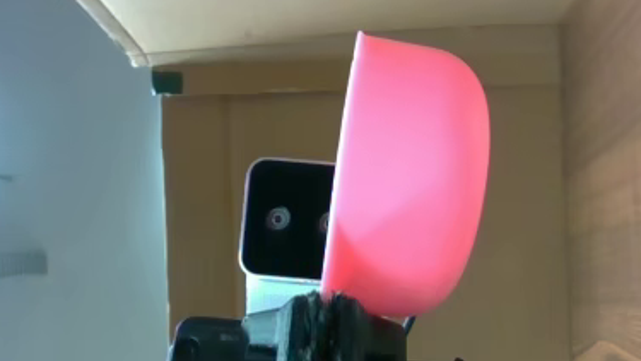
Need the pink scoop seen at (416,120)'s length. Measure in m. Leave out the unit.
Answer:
0.061
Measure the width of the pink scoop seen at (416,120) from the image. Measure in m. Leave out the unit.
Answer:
0.032
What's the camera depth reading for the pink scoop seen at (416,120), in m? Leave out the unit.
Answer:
0.118
